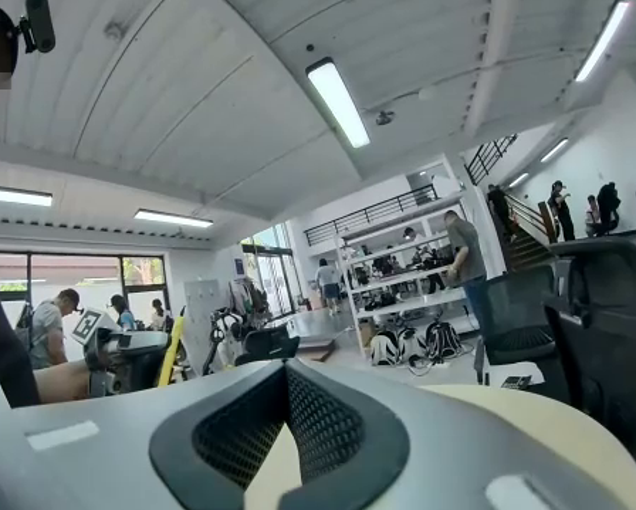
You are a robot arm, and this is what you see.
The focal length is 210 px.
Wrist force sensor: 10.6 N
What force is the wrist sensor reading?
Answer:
10.6 N
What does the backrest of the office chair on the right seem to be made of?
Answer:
It seems to be made of black mesh on a plastic frame.
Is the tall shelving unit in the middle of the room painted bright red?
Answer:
No, the tall shelving unit is white.
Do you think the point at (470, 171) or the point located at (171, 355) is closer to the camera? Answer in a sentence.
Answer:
The closer one is the point located at (171, 355).
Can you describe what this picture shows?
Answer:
It is a tilted, wide-angle view of a bright indoor workspace with several people, open shelves, office chairs and a staircase, with part of a gripper in the foreground.
